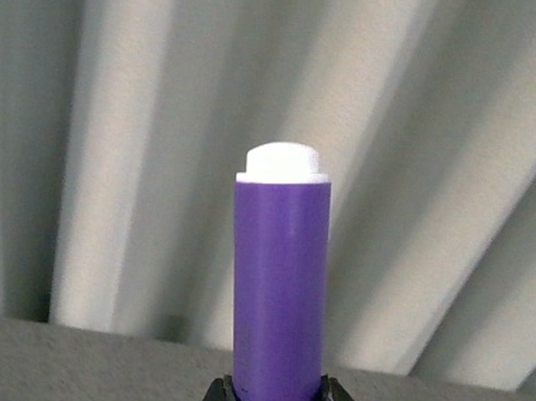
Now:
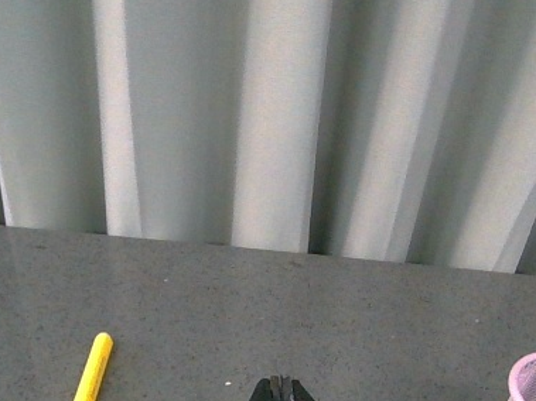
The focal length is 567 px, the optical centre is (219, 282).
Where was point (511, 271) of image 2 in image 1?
hidden
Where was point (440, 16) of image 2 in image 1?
out of view
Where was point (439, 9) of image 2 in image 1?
out of view
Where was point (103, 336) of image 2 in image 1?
out of view
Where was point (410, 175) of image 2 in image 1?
[139, 224]
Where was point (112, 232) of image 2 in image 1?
out of view
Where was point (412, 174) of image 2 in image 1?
[141, 222]
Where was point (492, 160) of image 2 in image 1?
hidden
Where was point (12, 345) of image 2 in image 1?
out of view
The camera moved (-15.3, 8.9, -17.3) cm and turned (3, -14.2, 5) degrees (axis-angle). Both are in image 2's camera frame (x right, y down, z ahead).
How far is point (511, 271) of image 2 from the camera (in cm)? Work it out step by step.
In image 1: hidden, so can't triangulate
Depth by eye ≈ 63.1 cm
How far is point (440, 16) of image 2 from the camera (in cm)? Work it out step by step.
In image 1: out of view, so can't triangulate
Depth by eye ≈ 48.3 cm
